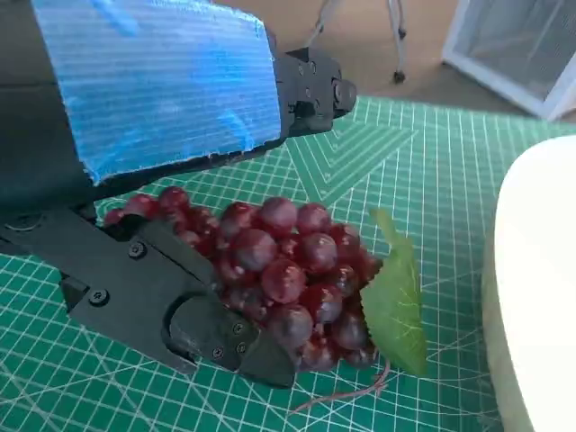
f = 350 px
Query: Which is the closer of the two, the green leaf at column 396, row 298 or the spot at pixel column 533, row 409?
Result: Looking at the green leaf at column 396, row 298 and the spot at pixel column 533, row 409, what sits nearer the lens is the spot at pixel column 533, row 409.
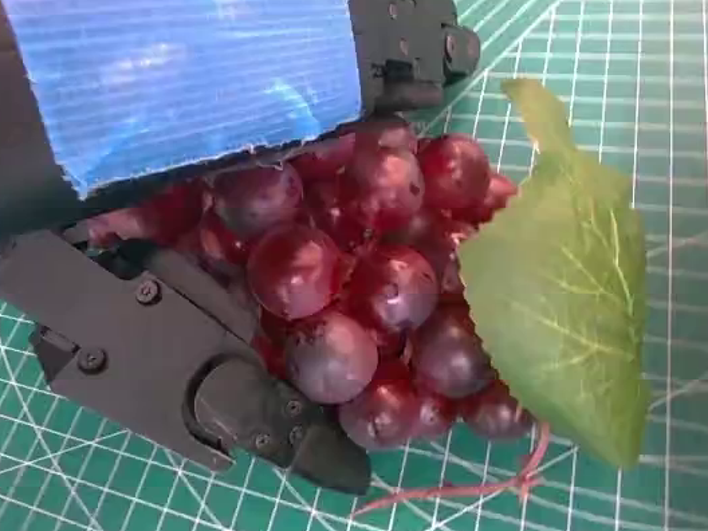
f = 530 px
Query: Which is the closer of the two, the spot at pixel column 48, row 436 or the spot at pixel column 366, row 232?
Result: Looking at the spot at pixel column 48, row 436 and the spot at pixel column 366, row 232, what sits nearer the lens is the spot at pixel column 366, row 232.
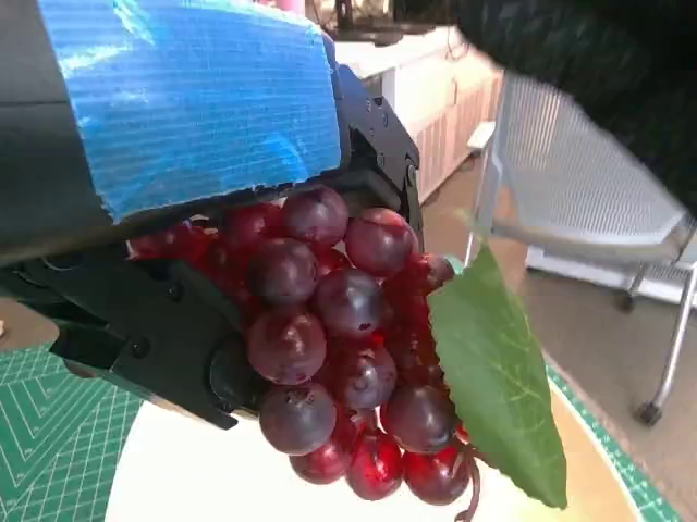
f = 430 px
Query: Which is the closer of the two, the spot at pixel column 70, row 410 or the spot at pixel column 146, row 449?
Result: Looking at the spot at pixel column 70, row 410 and the spot at pixel column 146, row 449, what sits nearer the lens is the spot at pixel column 146, row 449.
